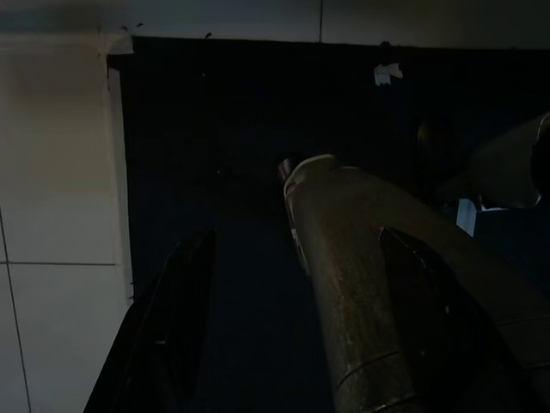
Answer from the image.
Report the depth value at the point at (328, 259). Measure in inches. Looks like 5.3 inches.
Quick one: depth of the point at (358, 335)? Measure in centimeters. It's roughly 10.5 centimeters from the lens.
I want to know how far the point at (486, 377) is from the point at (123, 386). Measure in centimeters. It's about 6.7 centimeters.
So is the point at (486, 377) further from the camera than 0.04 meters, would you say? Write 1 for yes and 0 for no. 1
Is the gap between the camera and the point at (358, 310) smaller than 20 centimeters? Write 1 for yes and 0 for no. 1
